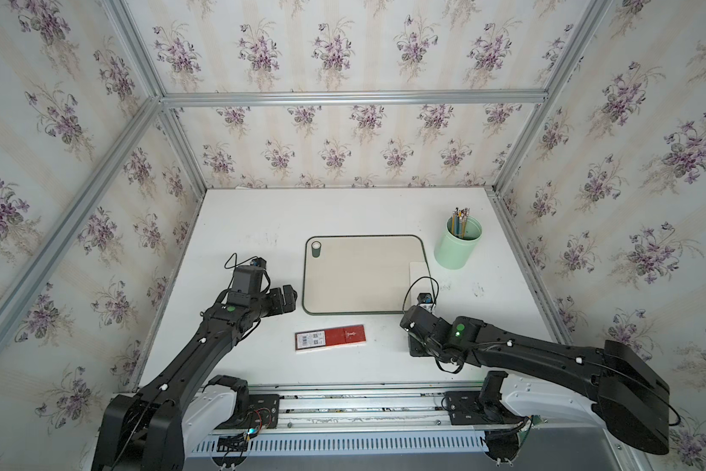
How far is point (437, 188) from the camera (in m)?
1.263
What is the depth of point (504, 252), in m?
1.049
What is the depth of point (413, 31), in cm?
86.2
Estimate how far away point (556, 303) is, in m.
0.976
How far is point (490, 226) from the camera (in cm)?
113.2
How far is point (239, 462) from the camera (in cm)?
68.4
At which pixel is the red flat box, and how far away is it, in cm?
(338, 337), 84.8 cm
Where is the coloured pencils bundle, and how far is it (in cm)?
(459, 216), 90.7 cm
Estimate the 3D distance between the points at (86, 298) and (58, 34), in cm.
56.4
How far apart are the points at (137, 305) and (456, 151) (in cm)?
115.5
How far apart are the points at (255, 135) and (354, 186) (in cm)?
42.8
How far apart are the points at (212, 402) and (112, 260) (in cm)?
46.5
